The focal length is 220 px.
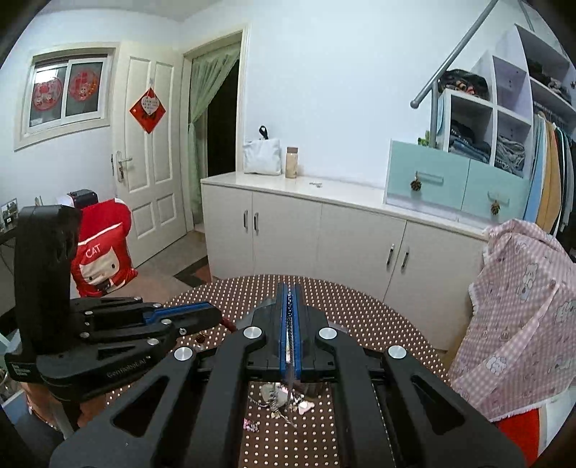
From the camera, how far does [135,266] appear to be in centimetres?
162.8

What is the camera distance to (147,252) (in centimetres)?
174.5

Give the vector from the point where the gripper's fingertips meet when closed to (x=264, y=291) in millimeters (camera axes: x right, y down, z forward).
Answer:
(-49, 80, 331)

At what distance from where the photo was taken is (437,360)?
0.903ft

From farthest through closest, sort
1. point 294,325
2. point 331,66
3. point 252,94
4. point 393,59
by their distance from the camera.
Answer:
point 252,94
point 331,66
point 393,59
point 294,325

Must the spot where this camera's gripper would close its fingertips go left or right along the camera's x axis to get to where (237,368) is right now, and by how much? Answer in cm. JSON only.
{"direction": "left", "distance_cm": 1.7}

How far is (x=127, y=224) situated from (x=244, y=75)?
1327mm

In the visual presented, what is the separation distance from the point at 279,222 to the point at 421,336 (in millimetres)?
849

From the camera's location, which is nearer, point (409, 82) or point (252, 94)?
point (409, 82)

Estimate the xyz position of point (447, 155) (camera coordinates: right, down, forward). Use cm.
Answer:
(66.1, -33.0, 70.1)

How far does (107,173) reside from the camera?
1.220 metres

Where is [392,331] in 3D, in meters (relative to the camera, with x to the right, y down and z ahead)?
(0.196, 0.176, 0.353)

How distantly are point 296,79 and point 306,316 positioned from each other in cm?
152.2

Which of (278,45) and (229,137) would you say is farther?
(229,137)

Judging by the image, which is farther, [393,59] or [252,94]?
[252,94]

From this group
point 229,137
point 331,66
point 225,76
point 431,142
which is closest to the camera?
point 431,142

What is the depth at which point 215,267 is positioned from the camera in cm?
145.4

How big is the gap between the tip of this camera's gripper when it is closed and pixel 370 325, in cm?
31.8

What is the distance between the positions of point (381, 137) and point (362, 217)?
582 mm

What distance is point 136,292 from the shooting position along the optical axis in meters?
0.788

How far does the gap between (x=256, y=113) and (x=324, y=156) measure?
602 mm

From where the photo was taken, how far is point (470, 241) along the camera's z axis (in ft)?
2.240

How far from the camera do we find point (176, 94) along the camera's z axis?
165.6 centimetres

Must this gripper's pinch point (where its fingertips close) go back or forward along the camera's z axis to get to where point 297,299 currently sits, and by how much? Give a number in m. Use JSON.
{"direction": "back", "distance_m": 0.021}

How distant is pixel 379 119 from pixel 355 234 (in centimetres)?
71.8

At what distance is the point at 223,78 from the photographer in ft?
5.239

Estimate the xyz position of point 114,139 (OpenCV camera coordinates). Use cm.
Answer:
(-128.1, -71.4, 117.1)
